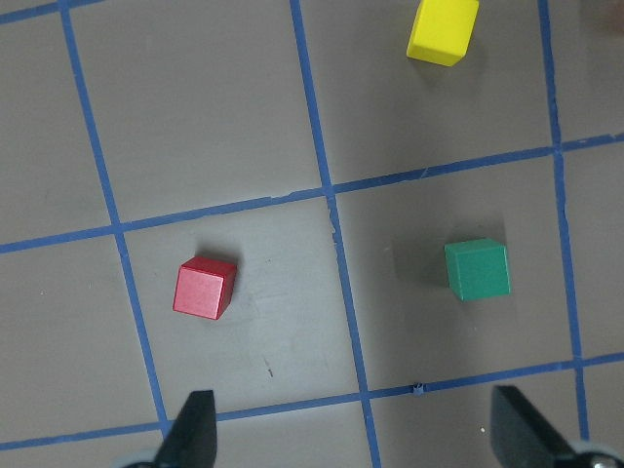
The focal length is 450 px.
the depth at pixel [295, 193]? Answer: 48.7 cm
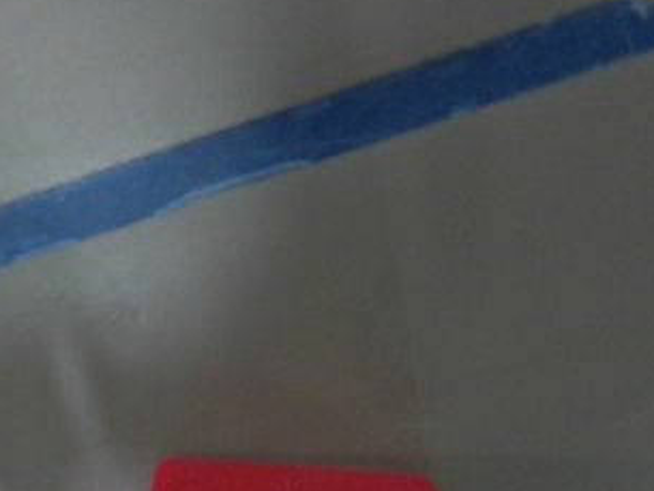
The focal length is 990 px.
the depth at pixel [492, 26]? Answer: 16.7 cm
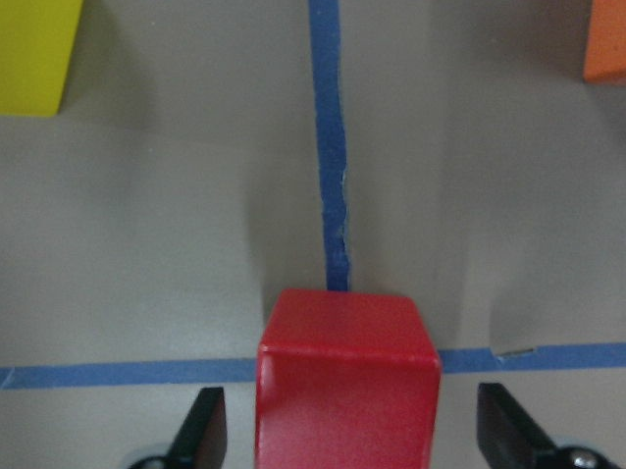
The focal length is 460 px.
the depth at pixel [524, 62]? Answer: 14.8 cm
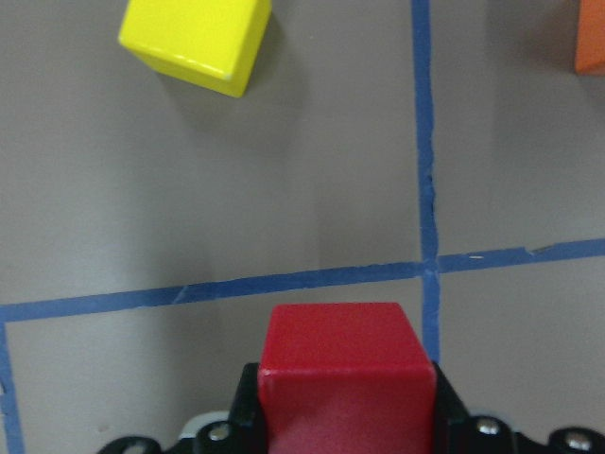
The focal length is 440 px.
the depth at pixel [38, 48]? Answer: 22.3 cm
